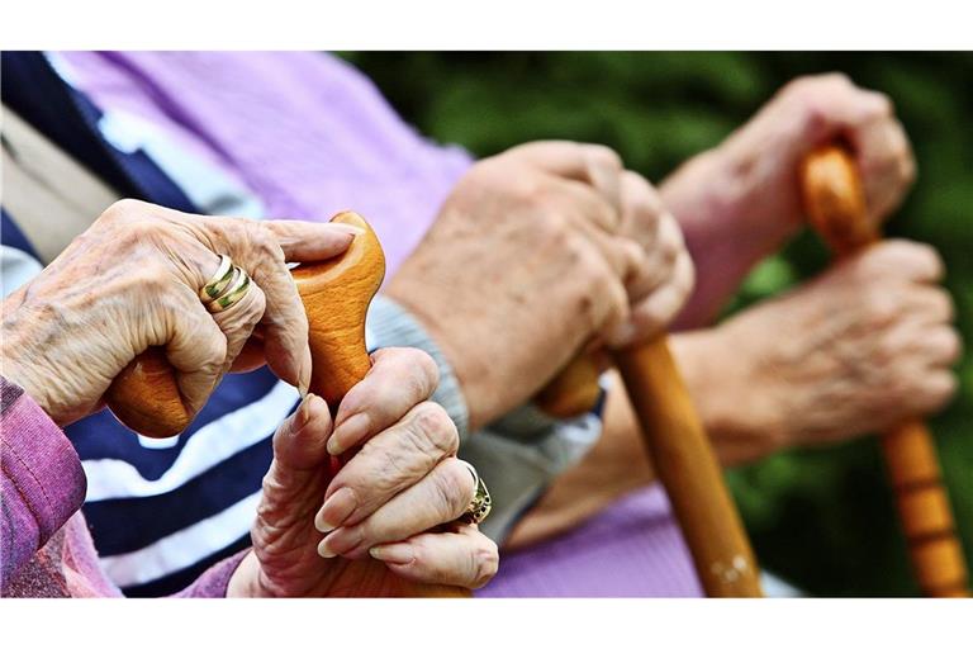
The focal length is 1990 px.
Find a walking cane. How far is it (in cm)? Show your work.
Location: (911, 434)
Opposite edges: (820, 148), (949, 593)
Span in the image = √((949 - 820)² + (593 - 148)²) = 463 px
Physical span ≈ 24.4 cm
Distance = focal length × physical span / span in the image = 1990 × 24.4 / 463 = 104.9 cm
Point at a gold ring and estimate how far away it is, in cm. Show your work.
Location: (478, 500)
Opposite edges: (471, 464), (478, 524)
Span in the image = √((478 - 471)² + (524 - 464)²) = 60 px
Physical span ≈ 1.9 cm
Distance = focal length × physical span / span in the image = 1990 × 1.9 / 60 = 63.0 cm
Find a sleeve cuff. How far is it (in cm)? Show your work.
Location: (416, 336)
Opposite edges: (373, 301), (468, 434)
Span in the image = √((468 - 373)² + (434 - 301)²) = 163 px
Physical span ≈ 6.4 cm
Distance = focal length × physical span / span in the image = 1990 × 6.4 / 163 = 78.1 cm
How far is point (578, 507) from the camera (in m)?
1.03
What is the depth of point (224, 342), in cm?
58.3
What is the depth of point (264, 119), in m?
0.95
